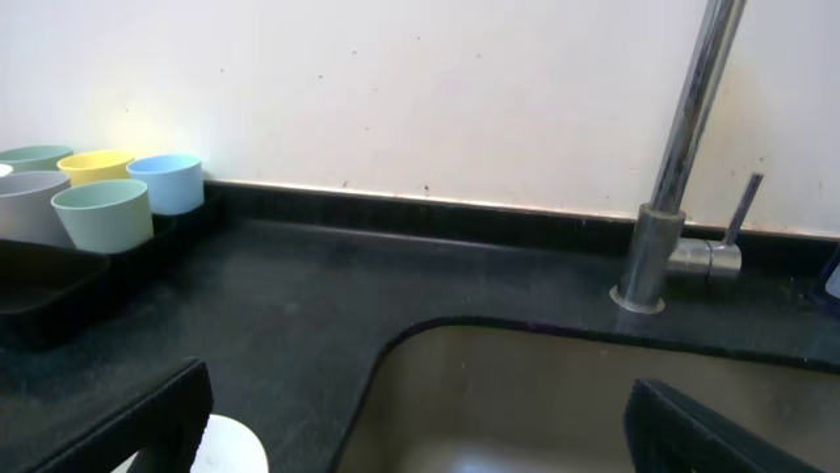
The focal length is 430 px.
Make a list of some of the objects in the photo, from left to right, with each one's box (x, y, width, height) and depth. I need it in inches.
gray cup: [0, 171, 72, 77]; 16.3 in
black tray: [0, 240, 110, 109]; 16.3 in
light green cup: [0, 146, 74, 27]; 21.0 in
light green cup: [51, 179, 103, 75]; 15.4 in
yellow cup: [58, 150, 76, 37]; 18.8 in
black tray: [109, 215, 69, 87]; 16.0 in
blue cup: [126, 155, 77, 60]; 19.1 in
black tray: [173, 185, 51, 67]; 19.4 in
sink basin: [332, 326, 508, 147]; 14.0 in
metal faucet: [610, 0, 153, 314]; 14.9 in

